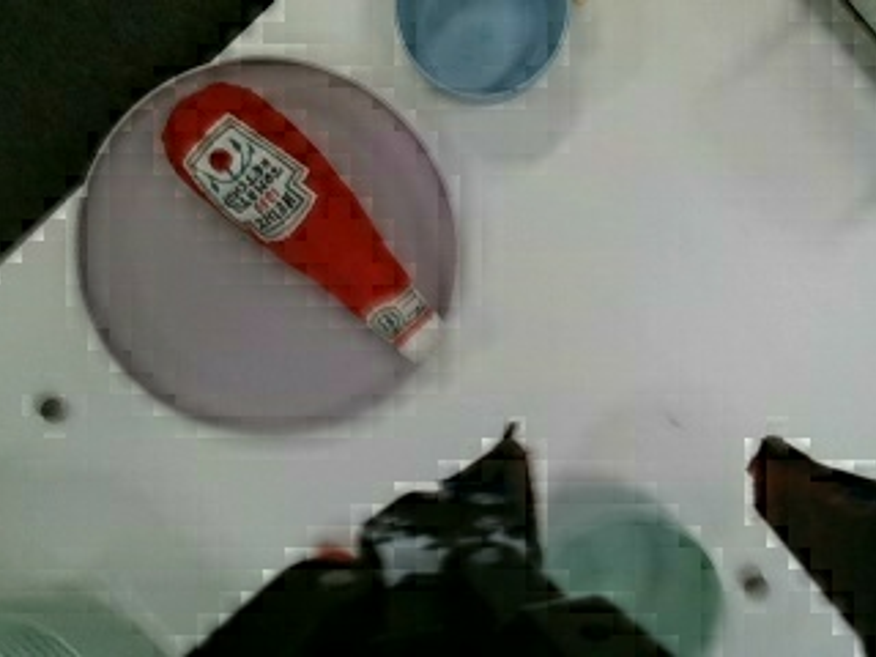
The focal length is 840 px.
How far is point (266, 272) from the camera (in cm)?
58.4
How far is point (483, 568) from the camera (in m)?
0.105
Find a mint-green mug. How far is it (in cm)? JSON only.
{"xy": [636, 568], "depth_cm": 58.8}
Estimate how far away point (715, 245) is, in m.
0.590
